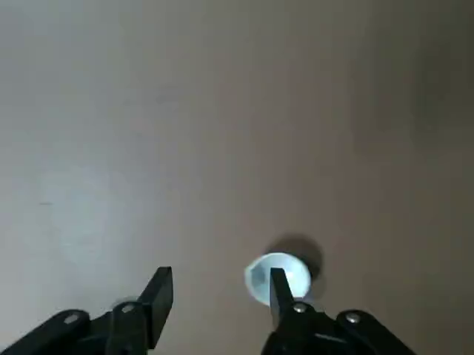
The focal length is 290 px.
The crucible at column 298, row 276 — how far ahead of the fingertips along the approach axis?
15.4 centimeters
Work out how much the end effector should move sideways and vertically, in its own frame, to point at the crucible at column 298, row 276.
Right by 7.4 centimeters; down by 7.2 centimeters
